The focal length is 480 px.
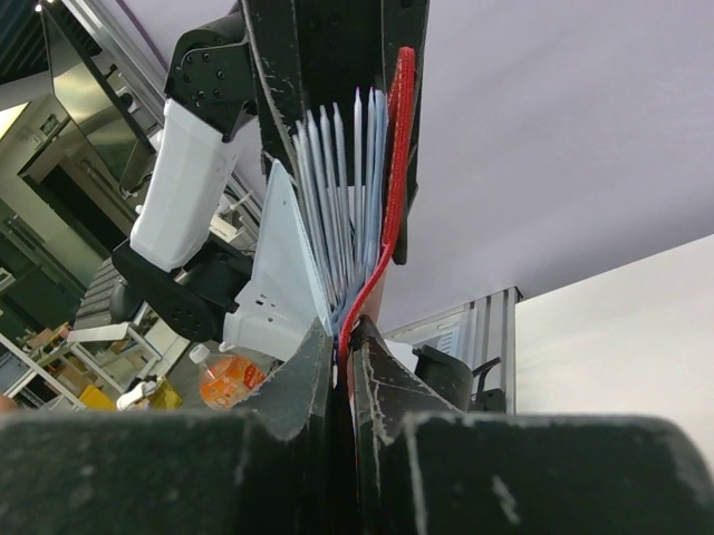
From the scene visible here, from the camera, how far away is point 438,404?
80mm

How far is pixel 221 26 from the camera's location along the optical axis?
12.50 inches

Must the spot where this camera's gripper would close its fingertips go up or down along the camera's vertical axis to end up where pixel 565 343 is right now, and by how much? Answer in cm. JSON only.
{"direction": "down", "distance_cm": 7.9}

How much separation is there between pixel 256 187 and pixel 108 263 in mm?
312

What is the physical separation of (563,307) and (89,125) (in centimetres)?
75.0

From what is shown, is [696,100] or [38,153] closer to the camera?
[696,100]

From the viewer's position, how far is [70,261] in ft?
14.975

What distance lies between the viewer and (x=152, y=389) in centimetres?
325.2

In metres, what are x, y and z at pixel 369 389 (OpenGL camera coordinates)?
(0.002, -0.022, -0.088)

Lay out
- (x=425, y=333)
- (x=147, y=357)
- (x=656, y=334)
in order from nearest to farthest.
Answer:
1. (x=656, y=334)
2. (x=425, y=333)
3. (x=147, y=357)

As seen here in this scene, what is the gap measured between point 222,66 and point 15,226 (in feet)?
16.536

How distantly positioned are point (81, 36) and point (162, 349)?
390.0 centimetres

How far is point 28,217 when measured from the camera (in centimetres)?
439.0

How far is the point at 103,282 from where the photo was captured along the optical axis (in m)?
0.811

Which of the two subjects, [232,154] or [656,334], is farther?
[656,334]

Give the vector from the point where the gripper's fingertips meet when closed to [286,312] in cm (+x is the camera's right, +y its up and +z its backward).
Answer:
(-6.6, -2.8, -32.9)

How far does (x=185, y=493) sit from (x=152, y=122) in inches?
31.35

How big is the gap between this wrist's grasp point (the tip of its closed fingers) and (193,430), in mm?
116

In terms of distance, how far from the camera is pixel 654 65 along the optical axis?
21.57 inches

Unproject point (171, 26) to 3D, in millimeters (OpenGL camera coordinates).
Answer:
(-262, 341, -673)

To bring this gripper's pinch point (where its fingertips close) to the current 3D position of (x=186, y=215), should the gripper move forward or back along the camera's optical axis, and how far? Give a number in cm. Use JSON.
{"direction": "forward", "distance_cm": 27.2}

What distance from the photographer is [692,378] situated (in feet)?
1.535

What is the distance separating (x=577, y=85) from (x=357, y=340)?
0.582 metres

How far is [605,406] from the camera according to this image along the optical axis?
1.649ft

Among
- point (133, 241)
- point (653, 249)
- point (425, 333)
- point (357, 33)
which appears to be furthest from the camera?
point (425, 333)

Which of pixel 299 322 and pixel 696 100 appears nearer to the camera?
pixel 299 322

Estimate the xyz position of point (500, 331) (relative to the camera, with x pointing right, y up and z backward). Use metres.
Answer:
(0.207, -0.092, -0.698)
